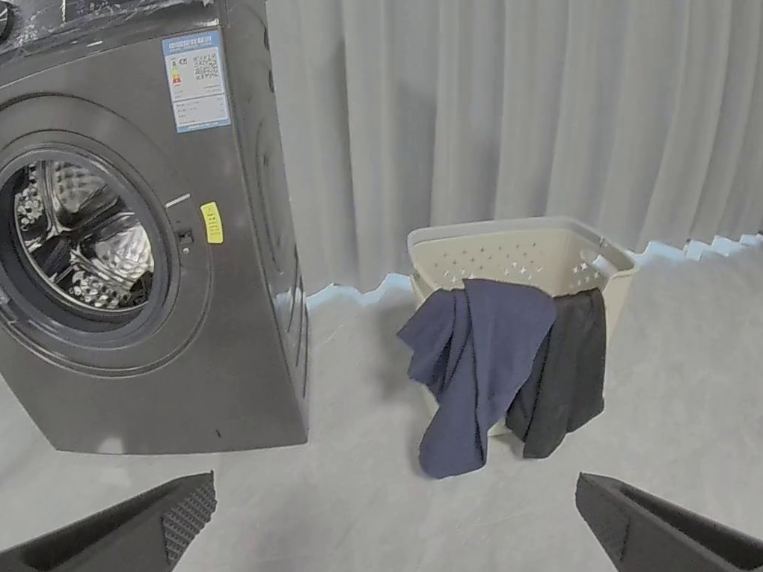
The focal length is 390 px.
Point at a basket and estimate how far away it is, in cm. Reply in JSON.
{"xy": [561, 257], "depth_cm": 80.4}
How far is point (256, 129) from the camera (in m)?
0.520
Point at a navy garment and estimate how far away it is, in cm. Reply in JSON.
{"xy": [476, 337], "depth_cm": 52.3}
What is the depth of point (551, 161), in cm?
108.5
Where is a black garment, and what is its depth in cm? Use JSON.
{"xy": [561, 392], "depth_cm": 58.9}
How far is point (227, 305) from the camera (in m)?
0.540
